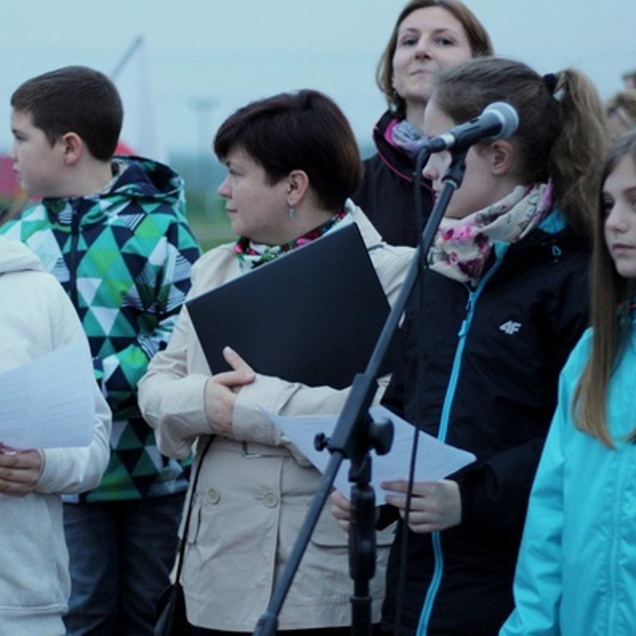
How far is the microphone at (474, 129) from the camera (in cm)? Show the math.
Edge pixels: (418, 148), (518, 115)
Actual size across the view ≈ 18.6 cm
Apparent size = √((518 - 418)² + (148 - 115)²) = 105 px
Focal length ≈ 1480 px
Distance from the camera = focal length · actual size / apparent size = 1480 · 18.6 / 105 = 262.2 cm
